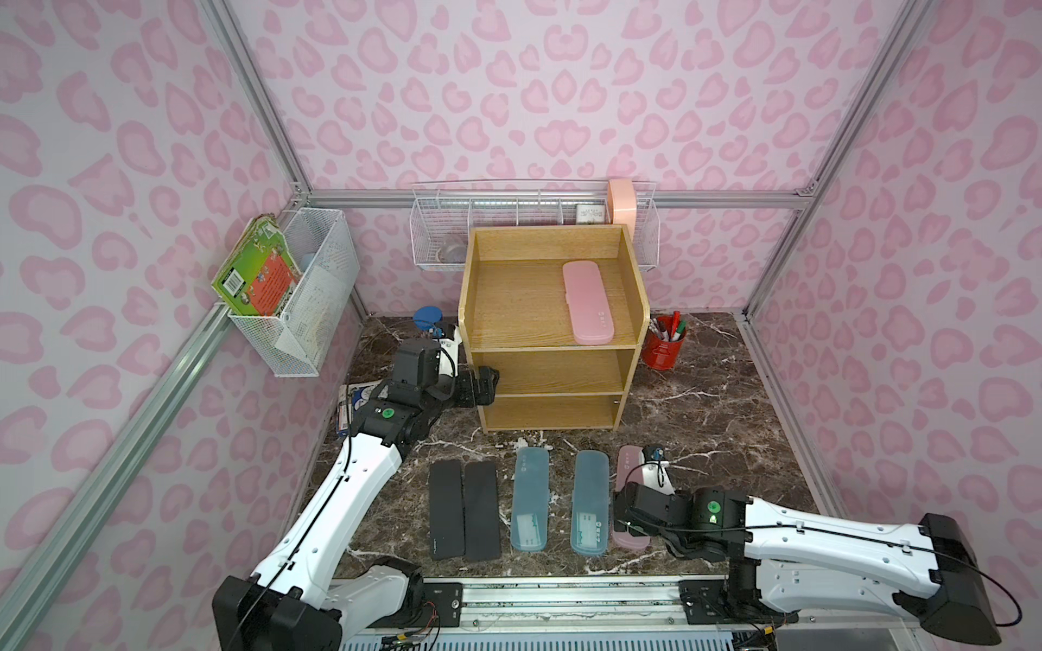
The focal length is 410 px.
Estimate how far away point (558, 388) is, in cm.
86.0
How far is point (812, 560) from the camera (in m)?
0.48
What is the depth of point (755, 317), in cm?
126.7
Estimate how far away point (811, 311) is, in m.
1.01
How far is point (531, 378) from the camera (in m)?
0.88
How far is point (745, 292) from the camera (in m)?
1.23
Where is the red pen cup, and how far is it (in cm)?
(660, 349), 105.8 cm
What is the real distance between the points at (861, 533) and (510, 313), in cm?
59.9
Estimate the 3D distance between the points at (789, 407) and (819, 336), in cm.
19.9
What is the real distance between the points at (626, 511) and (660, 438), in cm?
43.2
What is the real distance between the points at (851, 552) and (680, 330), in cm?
65.2
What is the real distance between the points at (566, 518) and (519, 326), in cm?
42.0
